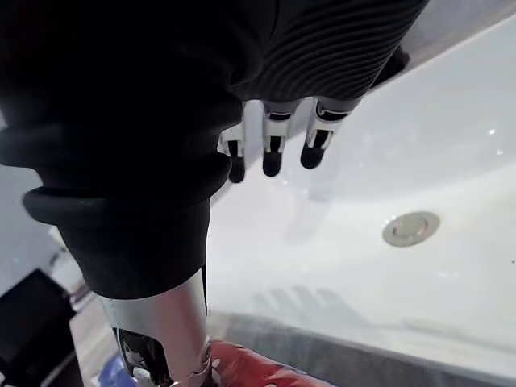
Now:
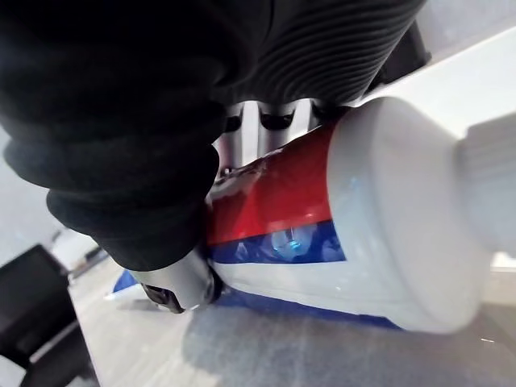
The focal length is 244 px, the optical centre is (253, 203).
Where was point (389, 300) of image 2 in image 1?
out of view
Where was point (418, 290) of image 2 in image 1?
out of view
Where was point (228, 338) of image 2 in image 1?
out of view
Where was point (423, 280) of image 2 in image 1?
out of view
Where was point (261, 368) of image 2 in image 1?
out of view
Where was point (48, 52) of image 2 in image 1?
on the gripper
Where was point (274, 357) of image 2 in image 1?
out of view
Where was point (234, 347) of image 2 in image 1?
out of view
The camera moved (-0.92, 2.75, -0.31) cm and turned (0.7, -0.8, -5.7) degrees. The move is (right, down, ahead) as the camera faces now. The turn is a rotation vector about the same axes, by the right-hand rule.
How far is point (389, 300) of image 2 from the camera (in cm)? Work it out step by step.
In image 1: out of view, so can't triangulate
Depth by eye ≈ 5.1 cm
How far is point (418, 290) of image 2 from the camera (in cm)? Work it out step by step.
In image 1: out of view, so can't triangulate
Depth by eye ≈ 4.8 cm
